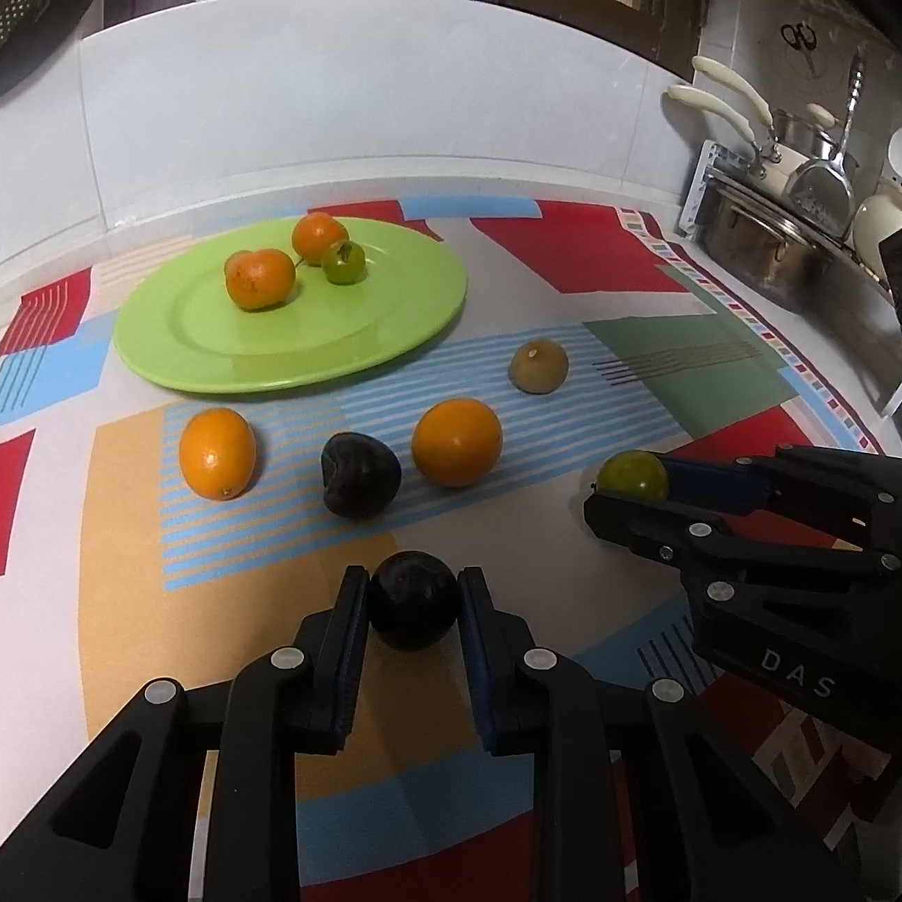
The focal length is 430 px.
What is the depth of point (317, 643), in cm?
8.4
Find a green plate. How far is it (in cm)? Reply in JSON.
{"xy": [196, 334], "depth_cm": 21.5}
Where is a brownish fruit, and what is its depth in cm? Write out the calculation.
Pixel: (538, 366)
Endpoints: (538, 338), (538, 395)
Span in the image = 395 - 338 = 57 px
Real span: about 2.7 cm
Distance from the camera = focal length * real span / span in the image = 430 * 2.7 / 57 = 20.4 cm
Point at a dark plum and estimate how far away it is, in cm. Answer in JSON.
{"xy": [415, 608], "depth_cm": 10.0}
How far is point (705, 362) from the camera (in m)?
0.245
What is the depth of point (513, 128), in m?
0.328
